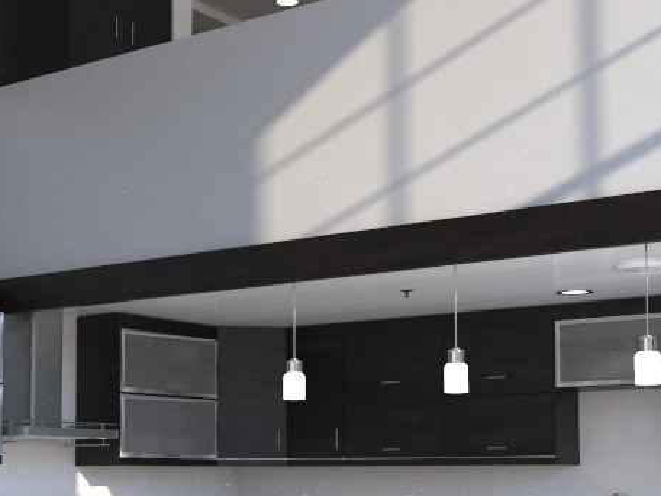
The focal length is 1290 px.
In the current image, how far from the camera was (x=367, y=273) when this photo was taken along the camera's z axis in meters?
5.73

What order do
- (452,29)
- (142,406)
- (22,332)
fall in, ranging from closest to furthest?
(452,29) → (22,332) → (142,406)

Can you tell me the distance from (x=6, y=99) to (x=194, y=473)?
2816mm

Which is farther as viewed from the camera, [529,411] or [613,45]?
[529,411]

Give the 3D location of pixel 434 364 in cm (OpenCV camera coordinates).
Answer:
(63, 71, 777)

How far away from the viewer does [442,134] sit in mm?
5627

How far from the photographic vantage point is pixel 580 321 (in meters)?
7.27

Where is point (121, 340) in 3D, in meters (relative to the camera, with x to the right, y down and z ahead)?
(-1.25, 0.55, 7.59)

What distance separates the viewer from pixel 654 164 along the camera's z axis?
5.07 meters

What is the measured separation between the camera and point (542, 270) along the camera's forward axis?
6210mm

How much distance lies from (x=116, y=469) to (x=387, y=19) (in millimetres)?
3533

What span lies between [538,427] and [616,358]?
1.96 feet

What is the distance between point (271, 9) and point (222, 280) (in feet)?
12.1

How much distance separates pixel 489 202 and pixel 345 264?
0.73 metres

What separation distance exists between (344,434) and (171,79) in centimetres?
266

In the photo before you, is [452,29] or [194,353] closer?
[452,29]

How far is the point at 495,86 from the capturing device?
552cm

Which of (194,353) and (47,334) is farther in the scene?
(194,353)

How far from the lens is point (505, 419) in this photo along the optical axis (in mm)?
7448

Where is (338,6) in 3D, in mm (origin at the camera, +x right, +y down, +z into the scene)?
(33, -1094, 6043)

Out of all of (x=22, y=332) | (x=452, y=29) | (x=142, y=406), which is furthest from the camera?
(x=142, y=406)

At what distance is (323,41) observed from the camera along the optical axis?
6064 millimetres

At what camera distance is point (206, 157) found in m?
6.37
